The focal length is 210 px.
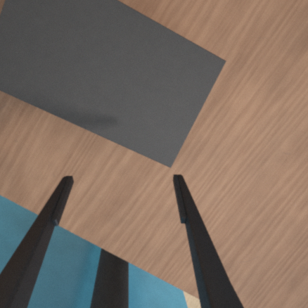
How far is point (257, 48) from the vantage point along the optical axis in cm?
23.1

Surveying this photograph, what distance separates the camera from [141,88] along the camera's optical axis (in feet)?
0.554

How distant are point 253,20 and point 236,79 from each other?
2.47 inches

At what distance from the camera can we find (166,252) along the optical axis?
0.282m

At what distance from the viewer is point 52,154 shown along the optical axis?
0.233 m

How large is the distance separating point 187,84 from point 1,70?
0.148 m

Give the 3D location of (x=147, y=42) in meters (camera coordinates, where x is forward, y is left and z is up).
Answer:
(0.161, 0.005, 0.089)

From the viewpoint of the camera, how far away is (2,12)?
0.471ft

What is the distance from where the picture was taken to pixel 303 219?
294mm

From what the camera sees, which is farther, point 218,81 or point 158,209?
point 158,209

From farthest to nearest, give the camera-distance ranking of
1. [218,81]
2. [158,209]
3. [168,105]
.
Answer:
[158,209] → [218,81] → [168,105]

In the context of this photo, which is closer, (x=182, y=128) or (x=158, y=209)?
(x=182, y=128)

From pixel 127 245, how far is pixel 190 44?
0.240 metres

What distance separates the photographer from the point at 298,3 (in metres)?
0.225

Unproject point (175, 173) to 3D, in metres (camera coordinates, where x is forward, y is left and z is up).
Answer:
(0.256, -0.026, -0.023)

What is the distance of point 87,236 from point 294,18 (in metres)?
0.348

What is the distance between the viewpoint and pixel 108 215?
0.852ft
